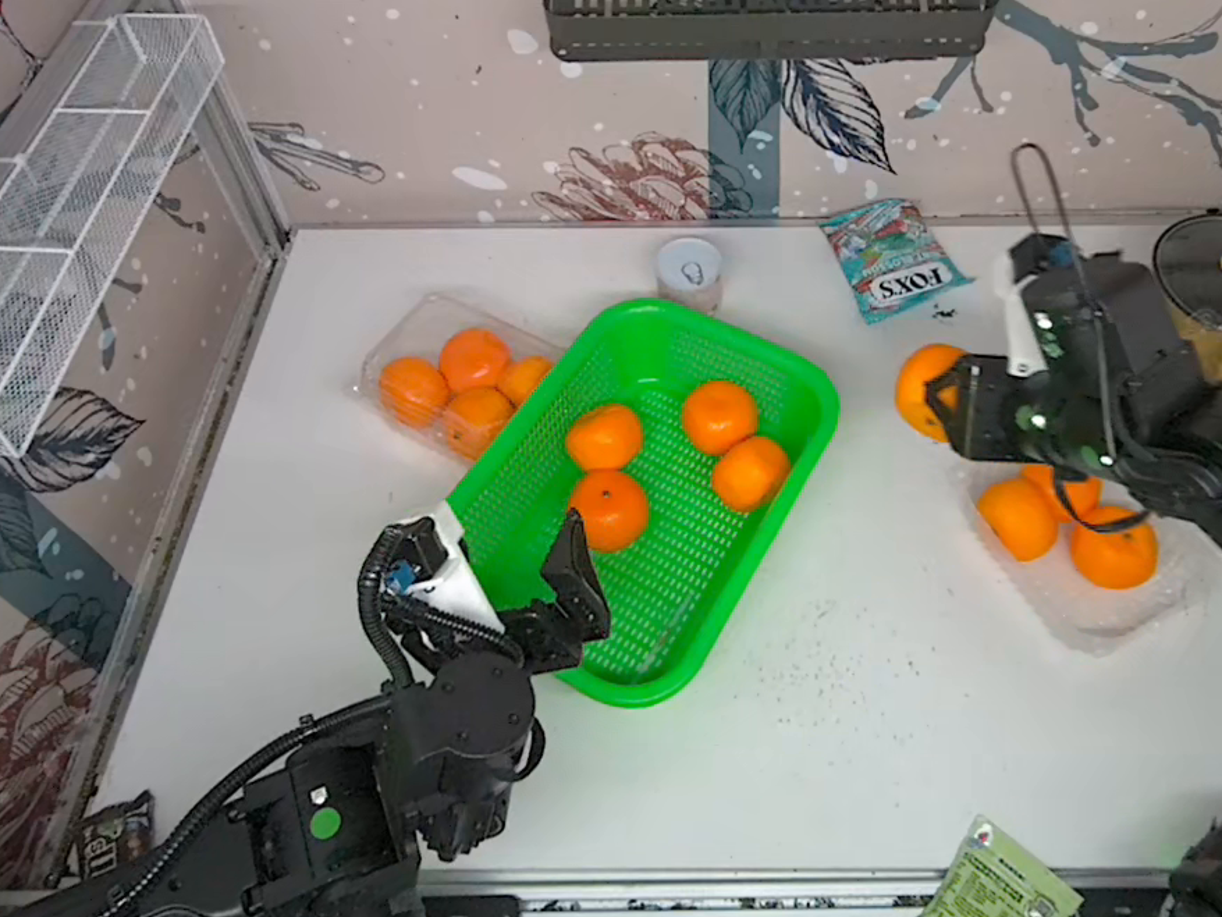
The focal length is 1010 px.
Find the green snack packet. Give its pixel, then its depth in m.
(998, 898), 0.762 m
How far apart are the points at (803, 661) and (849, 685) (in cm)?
4.4
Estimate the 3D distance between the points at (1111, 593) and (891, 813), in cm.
28.6
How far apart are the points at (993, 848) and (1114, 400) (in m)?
0.461
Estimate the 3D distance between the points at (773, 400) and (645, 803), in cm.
38.4
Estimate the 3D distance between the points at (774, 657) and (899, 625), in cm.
11.8
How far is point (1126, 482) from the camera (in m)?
0.514
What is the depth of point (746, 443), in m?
0.963
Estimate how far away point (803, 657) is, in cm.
89.4
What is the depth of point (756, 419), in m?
1.005
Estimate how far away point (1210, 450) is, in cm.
47.8
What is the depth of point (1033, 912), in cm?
75.5
